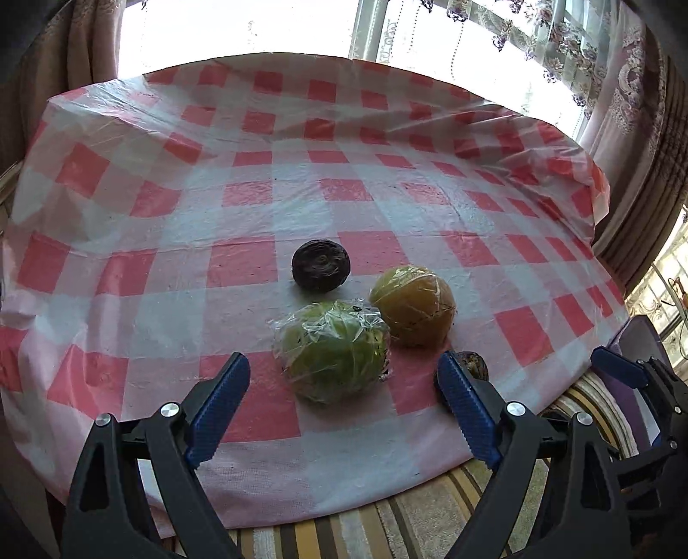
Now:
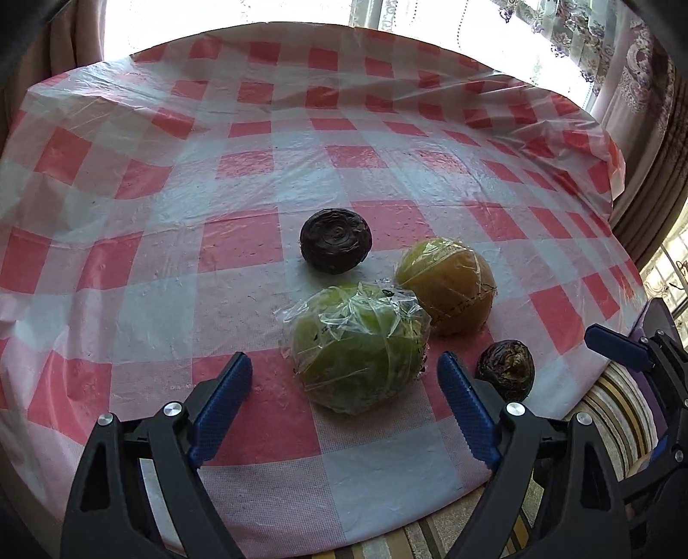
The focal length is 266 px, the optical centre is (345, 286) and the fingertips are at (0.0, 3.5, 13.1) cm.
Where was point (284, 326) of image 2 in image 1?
[276, 333]
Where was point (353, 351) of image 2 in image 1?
[326, 352]
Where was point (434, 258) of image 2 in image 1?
[400, 282]
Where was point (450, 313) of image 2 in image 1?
[411, 327]
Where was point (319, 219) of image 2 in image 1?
[307, 249]
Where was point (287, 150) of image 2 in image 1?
[285, 182]
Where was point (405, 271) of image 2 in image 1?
[376, 293]
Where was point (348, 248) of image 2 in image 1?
[330, 273]
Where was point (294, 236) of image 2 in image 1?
[287, 261]
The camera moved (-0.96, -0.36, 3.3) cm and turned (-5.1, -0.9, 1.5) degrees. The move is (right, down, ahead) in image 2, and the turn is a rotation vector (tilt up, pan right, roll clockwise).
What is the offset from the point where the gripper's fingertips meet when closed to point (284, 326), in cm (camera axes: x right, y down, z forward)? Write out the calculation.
Same point in image 1: (276, 333)
Lens distortion: too large to triangulate
Estimated depth ≈ 12.3 cm
Right of the camera = (x − centre x) × depth / focal length = (284 − 345) × 12.3 / 266 = -2.8 cm
Down from the camera = (y − centre y) × depth / focal length = (326 − 286) × 12.3 / 266 = 1.8 cm
From the fingertips = (right, down, depth) − fingertips = (-2.8, 1.8, 12.3) − (0.0, 3.5, 13.1) = (-2.8, -1.7, -0.8) cm
Would the fingertips close on that exact spot? maybe
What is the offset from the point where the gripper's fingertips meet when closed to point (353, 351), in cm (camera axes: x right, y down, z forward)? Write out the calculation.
Same point in image 1: (326, 352)
Lens distortion: small
With the camera's turn undone = (326, 352) rotated by (5.1, 0.9, -1.5) degrees = (332, 328)
Shift in y = 328 − 351 = -23 px
Pixels from centre = 328 − 286 = 42 px
Depth = (focal length × move down − pixels from centre × move ahead) / shift = (266 × (-0.36) − 42 × 3.3) / (-23) = (-95.76 − 138.6) / (-23) = -234.36 / (-23) = 10.2 cm
Right of the camera = (x − centre x) × depth / focal length = (353 − 345) × 10.2 / 266 = 0.3 cm
Down from the camera = (y − centre y) × depth / focal length = (351 − 286) × 10.2 / 266 = 2.5 cm
From the fingertips = (right, down, depth) − fingertips = (0.3, 2.5, 10.2) − (0.0, 3.5, 13.1) = (0.3, -1.0, -2.9) cm
Would the fingertips close on that exact spot? maybe
